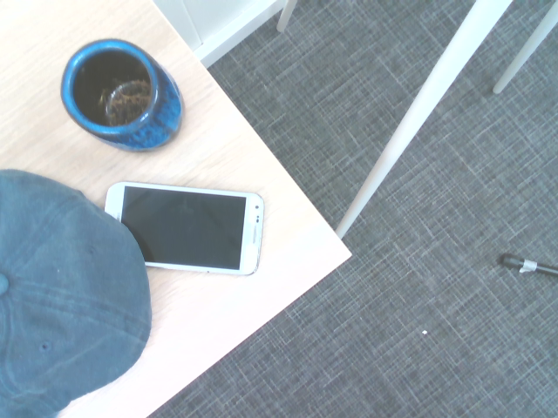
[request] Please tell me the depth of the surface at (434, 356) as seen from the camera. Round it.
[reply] 109cm, roughly.
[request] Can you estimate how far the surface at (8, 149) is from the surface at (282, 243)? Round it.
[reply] That's roughly 24cm.
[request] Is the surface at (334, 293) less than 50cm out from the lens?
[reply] No.
